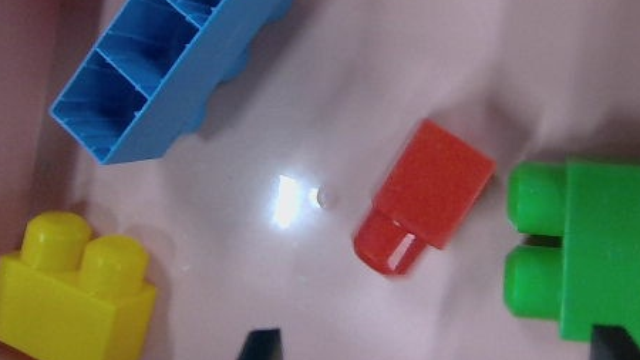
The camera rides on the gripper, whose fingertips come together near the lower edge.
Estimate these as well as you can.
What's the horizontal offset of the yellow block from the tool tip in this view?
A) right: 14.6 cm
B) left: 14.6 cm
B) left: 14.6 cm
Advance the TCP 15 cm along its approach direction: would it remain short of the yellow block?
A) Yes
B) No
B) No
